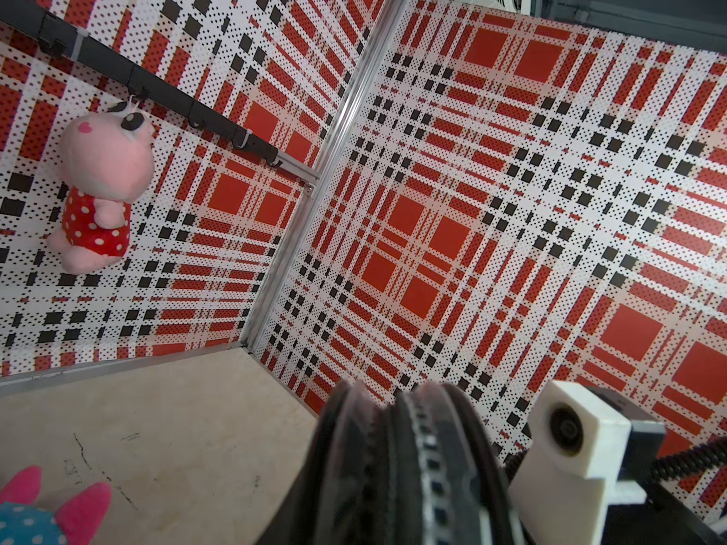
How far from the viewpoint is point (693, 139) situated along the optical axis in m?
0.48

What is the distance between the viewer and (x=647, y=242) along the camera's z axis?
0.50 m

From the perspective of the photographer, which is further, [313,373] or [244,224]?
[313,373]

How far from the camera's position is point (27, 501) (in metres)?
0.33

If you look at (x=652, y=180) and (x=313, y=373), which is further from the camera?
(x=313, y=373)

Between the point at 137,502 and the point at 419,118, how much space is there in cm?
79.4

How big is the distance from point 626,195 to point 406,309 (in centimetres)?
46.0

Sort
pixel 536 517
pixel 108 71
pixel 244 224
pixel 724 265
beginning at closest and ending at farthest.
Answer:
pixel 536 517
pixel 108 71
pixel 724 265
pixel 244 224

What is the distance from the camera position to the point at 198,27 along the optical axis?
465mm

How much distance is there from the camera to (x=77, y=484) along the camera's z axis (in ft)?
1.32

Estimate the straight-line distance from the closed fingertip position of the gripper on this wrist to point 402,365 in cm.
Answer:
62.5

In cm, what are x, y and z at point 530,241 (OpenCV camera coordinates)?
(33.0, -5.7, 58.4)

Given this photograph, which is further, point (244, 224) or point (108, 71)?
point (244, 224)

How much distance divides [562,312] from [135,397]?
2.525 ft

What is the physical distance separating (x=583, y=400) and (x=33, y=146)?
61.3cm

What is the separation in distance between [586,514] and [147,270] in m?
0.70

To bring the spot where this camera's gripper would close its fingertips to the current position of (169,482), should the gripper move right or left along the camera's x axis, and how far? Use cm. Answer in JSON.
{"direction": "left", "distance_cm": 27.6}

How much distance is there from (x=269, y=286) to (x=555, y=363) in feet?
2.27

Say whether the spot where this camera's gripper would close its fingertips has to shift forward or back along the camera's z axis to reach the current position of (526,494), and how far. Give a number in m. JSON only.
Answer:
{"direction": "forward", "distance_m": 0.064}

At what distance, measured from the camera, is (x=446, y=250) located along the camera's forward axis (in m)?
0.66

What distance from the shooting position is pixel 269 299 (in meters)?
0.86

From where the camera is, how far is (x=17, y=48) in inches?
14.06

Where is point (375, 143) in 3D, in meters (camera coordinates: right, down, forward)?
(0.031, -0.298, 0.754)

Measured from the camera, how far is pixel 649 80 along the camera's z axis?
20.10 inches

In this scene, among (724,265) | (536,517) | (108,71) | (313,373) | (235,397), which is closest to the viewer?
(536,517)

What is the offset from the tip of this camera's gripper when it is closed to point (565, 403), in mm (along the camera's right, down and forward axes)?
(88, 8, 43)

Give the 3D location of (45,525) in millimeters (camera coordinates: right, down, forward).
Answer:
(-297, 222, 309)
